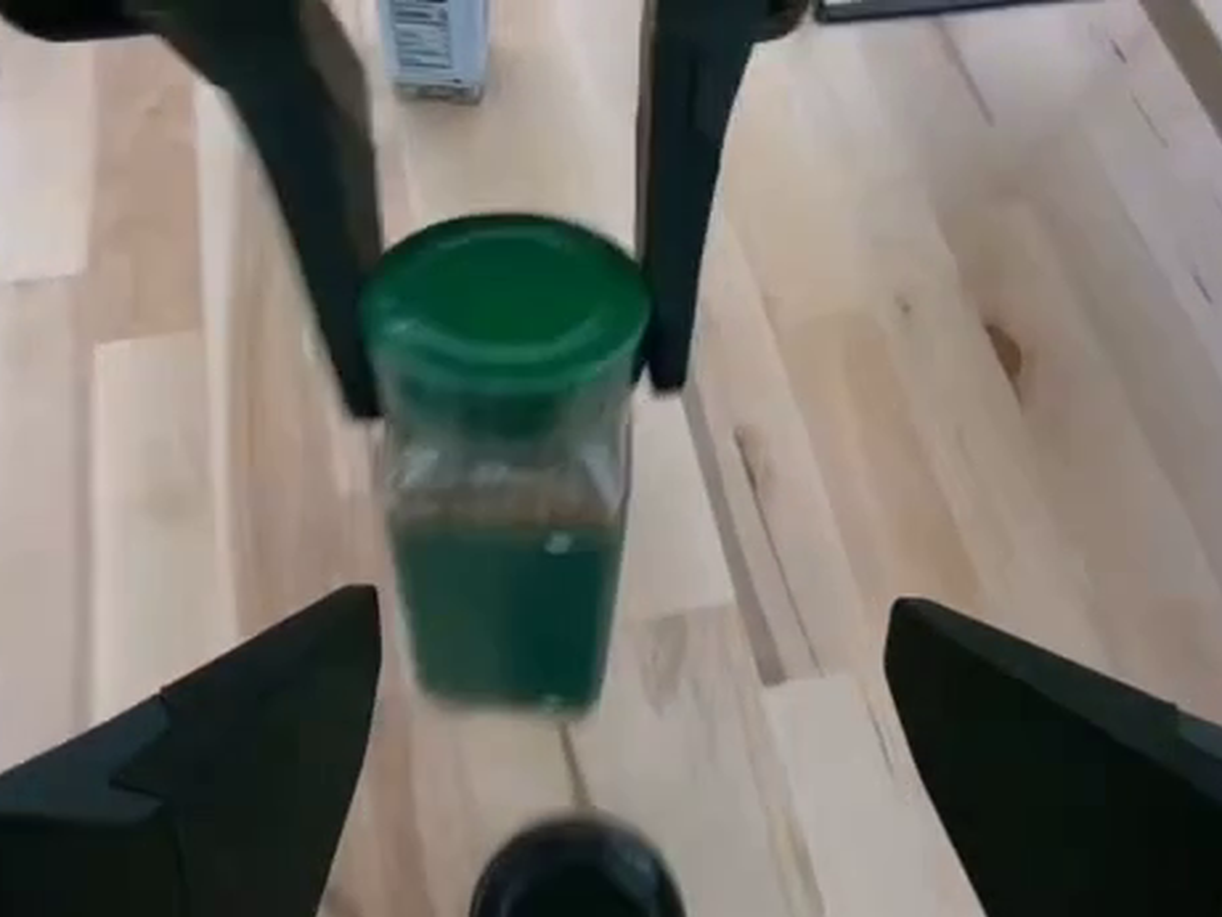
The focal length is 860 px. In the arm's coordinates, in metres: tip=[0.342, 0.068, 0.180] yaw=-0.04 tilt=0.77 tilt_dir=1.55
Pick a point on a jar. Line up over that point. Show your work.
Jar: pixel (502, 502)
Going straight down, the gripper lands at: (599, 770)
Error right in the image ≈ -0.019 m
Error up in the image ≈ 0.021 m
Image right, in the arm's axes = (cos(yaw), sin(yaw)) = (cos(-0.04), sin(-0.04)) = (0.999, -0.040)
Image up, in the arm's axes = (-sin(yaw), cos(yaw)) = (0.040, 0.999)
Move = error right · image right + error up · image up = -0.019 · (0.999, -0.040) + 0.021 · (0.040, 0.999) = (-0.018, 0.022) m
Target = tip + move = (0.342, 0.068) + (-0.018, 0.022) = (0.324, 0.090) m
Length of the move = √((-0.018)² + 0.022²) = 0.028 m
Lined up before moving (within 0.02 m)? 0.028 ≥ 0.02, so no
